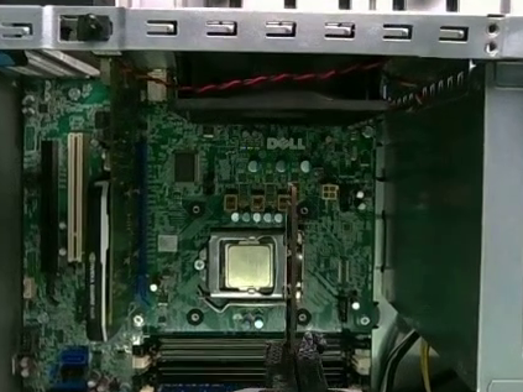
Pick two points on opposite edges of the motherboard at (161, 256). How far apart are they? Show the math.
Real span: about 24.2 cm
Endpoints: (24, 254), (372, 260)
Span in pixels = sqrt((372 - 24)^2 + (260 - 254)^2) = 348 px
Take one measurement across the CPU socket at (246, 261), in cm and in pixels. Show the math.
Real span: about 4.8 cm
Endpoints: (245, 299), (247, 230)
Span in pixels = sqrt((247 - 245)^2 + (299 - 230)^2) = 69 px
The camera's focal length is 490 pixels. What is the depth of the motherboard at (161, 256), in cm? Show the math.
Depth = focal length * real span / span in pixels = 490 * 24.2 / 348 = 34.1 cm
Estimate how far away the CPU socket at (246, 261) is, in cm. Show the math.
Depth = focal length * real span / span in pixels = 490 * 4.8 / 69 = 34.1 cm
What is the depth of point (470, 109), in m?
0.213
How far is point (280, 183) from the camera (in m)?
0.342
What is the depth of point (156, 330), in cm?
34.2
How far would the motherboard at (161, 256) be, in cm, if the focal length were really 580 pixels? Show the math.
Depth = focal length * real span / span in pixels = 580 * 24.2 / 348 = 40.3 cm
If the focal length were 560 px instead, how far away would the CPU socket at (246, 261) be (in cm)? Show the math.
Depth = focal length * real span / span in pixels = 560 * 4.8 / 69 = 39.0 cm
